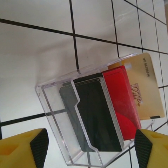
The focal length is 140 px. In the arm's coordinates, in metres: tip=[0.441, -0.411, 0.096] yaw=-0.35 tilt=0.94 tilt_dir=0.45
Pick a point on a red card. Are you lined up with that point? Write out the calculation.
Red card: at (123, 98)
Where the gripper would land if lowered straight down: (39, 124)
Offset right in the picture: about 0.070 m
Offset up in the picture: about 0.030 m
Picture right, in the arm's axes = (cos(yaw), sin(yaw)) = (cos(-0.35), sin(-0.35)) = (0.939, -0.343)
Picture up, in the arm's axes = (-sin(yaw), cos(yaw)) = (0.343, 0.939)
Move = offset right * picture right + offset up * picture up = 0.070 * (0.939, -0.343) + 0.030 * (0.343, 0.939) = (0.076, 0.004) m
Goal = tip + move = (0.441, -0.411) + (0.076, 0.004) = (0.517, -0.407) m
Length of the move = sqrt(0.076^2 + 0.004^2) = 0.076 m
Lined up (within 0.02 m)? 0.076 >= 0.02, so no
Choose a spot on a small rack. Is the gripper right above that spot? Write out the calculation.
Small rack: at (53, 105)
Where the gripper would land if lowered straight down: (39, 124)
Offset right in the picture: about 0.015 m
Offset up in the picture: about 0.021 m
Picture right, in the arm's axes = (cos(yaw), sin(yaw)) = (cos(-0.35), sin(-0.35)) = (0.939, -0.343)
Picture up, in the arm's axes = (-sin(yaw), cos(yaw)) = (0.343, 0.939)
Move = offset right * picture right + offset up * picture up = 0.015 * (0.939, -0.343) + 0.021 * (0.343, 0.939) = (0.021, 0.015) m
Goal = tip + move = (0.441, -0.411) + (0.021, 0.015) = (0.462, -0.396) m
Length of the move = sqrt(0.021^2 + 0.015^2) = 0.026 m
Lined up (within 0.02 m)? 0.026 >= 0.02, so no
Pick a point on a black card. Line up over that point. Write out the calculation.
Black card: at (93, 115)
Where the gripper would land if lowered straight down: (39, 124)
Offset right in the picture: about 0.037 m
Offset up in the picture: about 0.010 m
Picture right, in the arm's axes = (cos(yaw), sin(yaw)) = (cos(-0.35), sin(-0.35)) = (0.939, -0.343)
Picture up, in the arm's axes = (-sin(yaw), cos(yaw)) = (0.343, 0.939)
Move = offset right * picture right + offset up * picture up = 0.037 * (0.939, -0.343) + 0.010 * (0.343, 0.939) = (0.038, -0.003) m
Goal = tip + move = (0.441, -0.411) + (0.038, -0.003) = (0.479, -0.414) m
Length of the move = sqrt(0.038^2 + (-0.003)^2) = 0.038 m
Lined up before moving (within 0.02 m)? 0.038 >= 0.02, so no
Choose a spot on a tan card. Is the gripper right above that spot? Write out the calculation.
Tan card: at (148, 87)
Where the gripper would land if lowered straight down: (39, 124)
Offset right in the picture: about 0.109 m
Offset up in the picture: about 0.044 m
Picture right, in the arm's axes = (cos(yaw), sin(yaw)) = (cos(-0.35), sin(-0.35)) = (0.939, -0.343)
Picture up, in the arm's axes = (-sin(yaw), cos(yaw)) = (0.343, 0.939)
Move = offset right * picture right + offset up * picture up = 0.109 * (0.939, -0.343) + 0.044 * (0.343, 0.939) = (0.117, 0.004) m
Goal = tip + move = (0.441, -0.411) + (0.117, 0.004) = (0.558, -0.407) m
Length of the move = sqrt(0.117^2 + 0.004^2) = 0.117 m
Lined up (within 0.02 m)? 0.117 >= 0.02, so no
